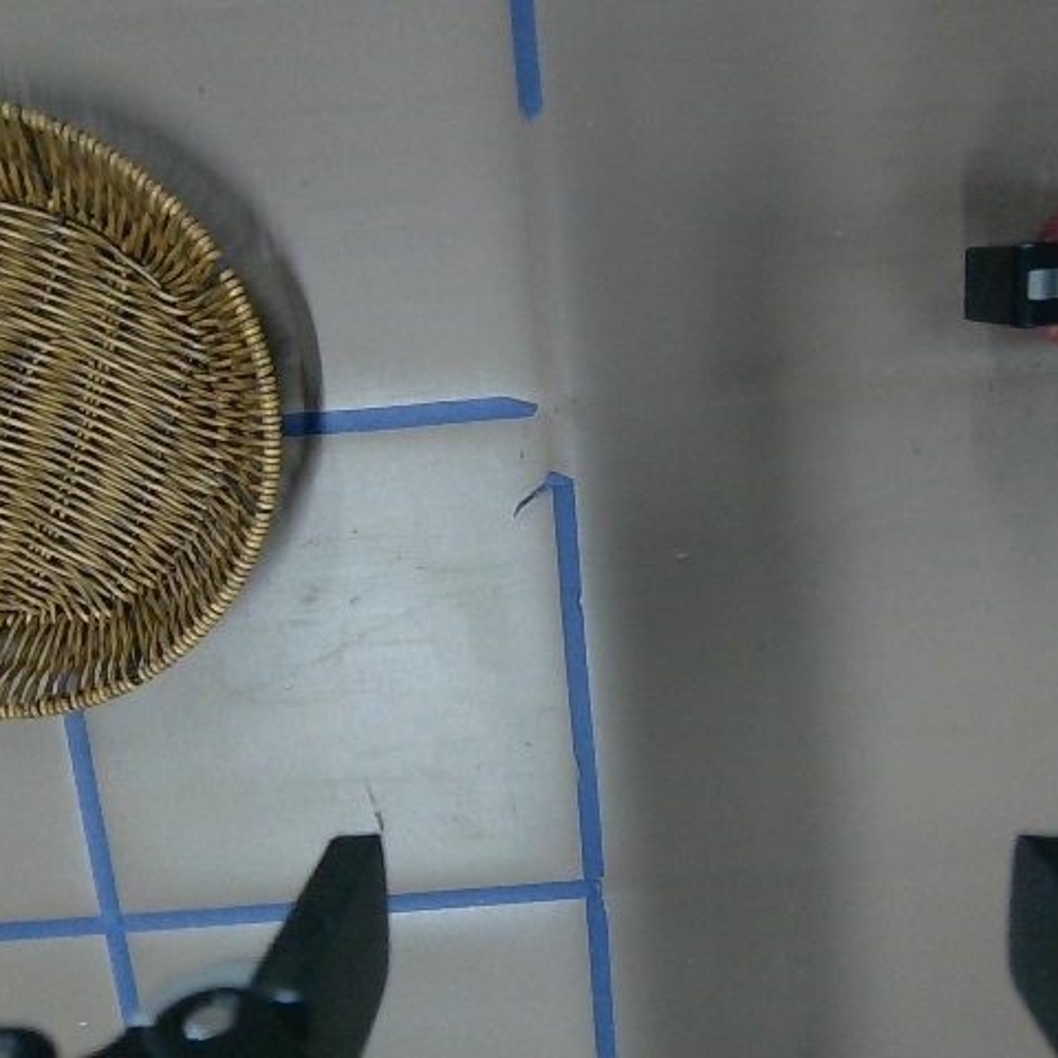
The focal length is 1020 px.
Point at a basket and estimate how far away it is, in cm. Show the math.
Pixel: (73, 351)
Endpoints: (80, 133), (80, 706)
Apparent span = 706 − 133 = 573 px
Actual span ≈ 22.9 cm
Distance = focal length × actual span ÷ apparent span = 1020 × 22.9 ÷ 573 = 40.8 cm
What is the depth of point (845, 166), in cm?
43.0
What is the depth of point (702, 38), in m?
0.42
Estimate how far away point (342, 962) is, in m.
0.12
